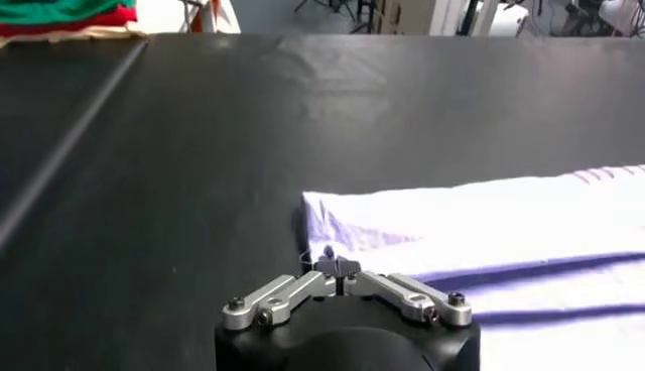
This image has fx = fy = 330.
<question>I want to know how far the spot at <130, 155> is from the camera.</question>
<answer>It's roughly 33.2 centimetres from the lens.</answer>
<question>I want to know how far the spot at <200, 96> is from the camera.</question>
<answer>It's roughly 41.7 centimetres from the lens.</answer>
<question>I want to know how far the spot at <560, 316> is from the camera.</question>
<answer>It's roughly 22.4 centimetres from the lens.</answer>
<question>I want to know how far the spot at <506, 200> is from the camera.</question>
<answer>It's roughly 29.6 centimetres from the lens.</answer>
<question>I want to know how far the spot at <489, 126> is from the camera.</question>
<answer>It's roughly 39.7 centimetres from the lens.</answer>
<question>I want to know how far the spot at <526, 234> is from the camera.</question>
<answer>It's roughly 26.8 centimetres from the lens.</answer>
